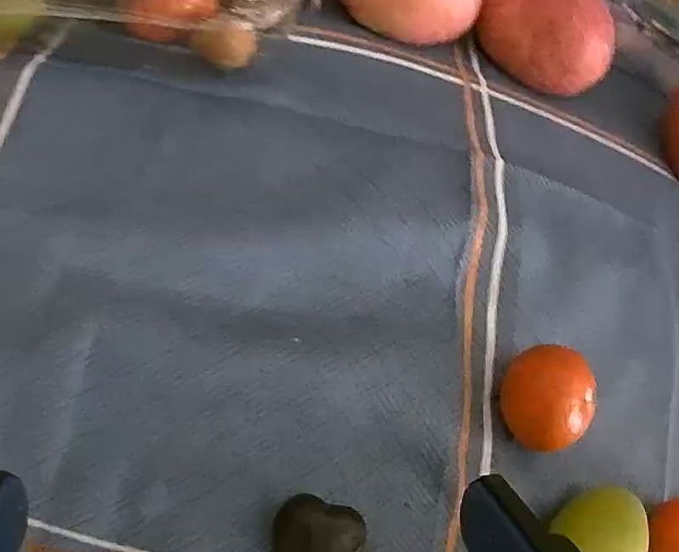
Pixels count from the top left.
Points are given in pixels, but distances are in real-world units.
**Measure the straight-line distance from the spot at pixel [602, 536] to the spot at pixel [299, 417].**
10.9 cm

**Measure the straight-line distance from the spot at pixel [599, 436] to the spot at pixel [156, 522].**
16.5 cm

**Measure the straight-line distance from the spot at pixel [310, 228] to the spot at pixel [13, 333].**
10.8 cm

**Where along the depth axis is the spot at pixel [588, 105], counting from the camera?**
27.2 cm

